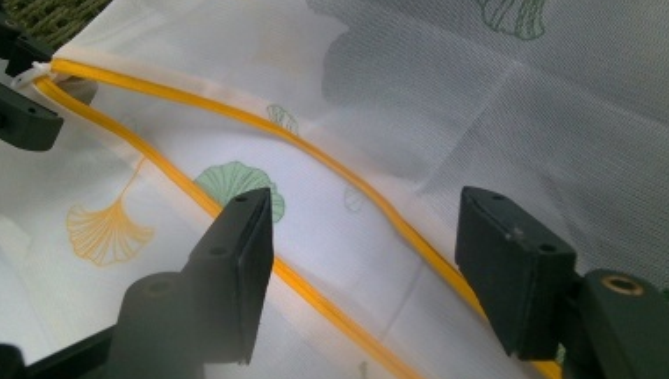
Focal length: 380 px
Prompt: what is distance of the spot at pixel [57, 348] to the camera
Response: Maybe 16.2 centimeters.

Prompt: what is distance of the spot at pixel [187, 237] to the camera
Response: Maybe 17.4 centimeters.

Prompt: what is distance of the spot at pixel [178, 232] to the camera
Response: Maybe 17.7 centimeters.

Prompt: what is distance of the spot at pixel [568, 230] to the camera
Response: Maybe 13.1 centimeters.

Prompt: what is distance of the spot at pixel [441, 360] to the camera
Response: Maybe 12.5 centimeters.

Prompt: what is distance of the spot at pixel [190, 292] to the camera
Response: Maybe 6.4 centimeters.

